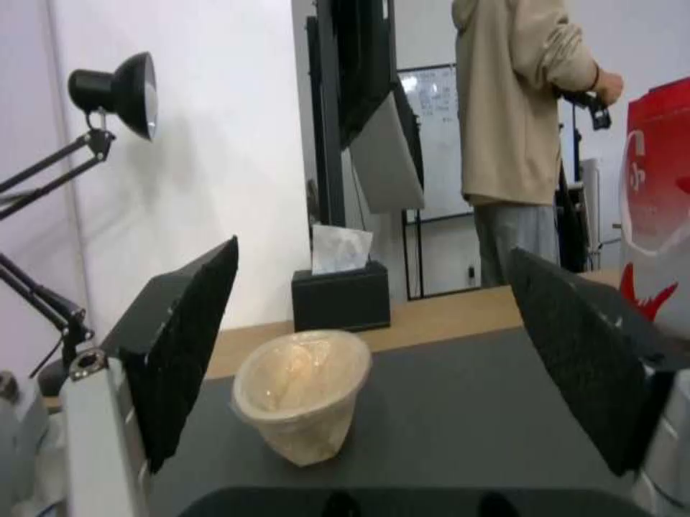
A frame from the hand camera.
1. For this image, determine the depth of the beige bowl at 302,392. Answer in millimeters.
Close to 441 mm.
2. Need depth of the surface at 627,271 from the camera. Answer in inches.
Looks like 22.9 in.
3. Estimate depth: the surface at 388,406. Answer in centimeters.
About 45.1 cm from the camera.
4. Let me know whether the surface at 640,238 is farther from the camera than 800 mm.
Nope
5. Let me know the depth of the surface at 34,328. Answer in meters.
About 0.768 m from the camera.
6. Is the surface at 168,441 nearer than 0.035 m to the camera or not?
Nope
